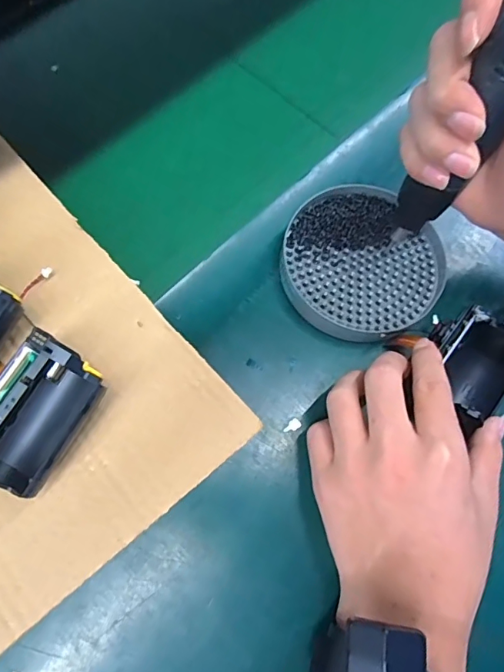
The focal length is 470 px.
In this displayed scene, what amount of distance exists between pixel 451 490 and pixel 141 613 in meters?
0.183

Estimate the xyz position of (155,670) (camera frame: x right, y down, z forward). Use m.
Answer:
(-0.055, 0.189, 0.250)

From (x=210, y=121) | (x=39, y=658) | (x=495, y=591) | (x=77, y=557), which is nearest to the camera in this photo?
(x=77, y=557)

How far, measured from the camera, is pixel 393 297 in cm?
34.3

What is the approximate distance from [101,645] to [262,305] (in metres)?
0.235

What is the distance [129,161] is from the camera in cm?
39.1

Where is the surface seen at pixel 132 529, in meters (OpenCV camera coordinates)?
(-0.060, 0.097, 0.226)

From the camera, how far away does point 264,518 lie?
0.951 feet

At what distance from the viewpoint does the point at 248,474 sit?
0.299 metres

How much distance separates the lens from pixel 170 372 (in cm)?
26.5

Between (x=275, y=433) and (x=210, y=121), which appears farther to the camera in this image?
(x=210, y=121)

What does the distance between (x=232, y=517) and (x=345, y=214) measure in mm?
227

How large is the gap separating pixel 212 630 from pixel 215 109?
39.4cm

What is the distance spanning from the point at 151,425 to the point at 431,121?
211mm

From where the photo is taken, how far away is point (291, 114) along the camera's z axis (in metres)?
0.423

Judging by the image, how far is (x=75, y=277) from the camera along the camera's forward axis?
283 millimetres

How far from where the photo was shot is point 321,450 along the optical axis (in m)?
0.281

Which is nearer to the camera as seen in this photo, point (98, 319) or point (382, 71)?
point (98, 319)

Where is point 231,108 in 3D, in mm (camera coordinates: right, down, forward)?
(-19, -192, 419)

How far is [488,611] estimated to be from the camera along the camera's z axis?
282mm

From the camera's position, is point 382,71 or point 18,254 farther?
point 382,71

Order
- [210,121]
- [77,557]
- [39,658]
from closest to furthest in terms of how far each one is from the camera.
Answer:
[77,557] < [39,658] < [210,121]

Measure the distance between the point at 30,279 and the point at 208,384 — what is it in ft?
0.411
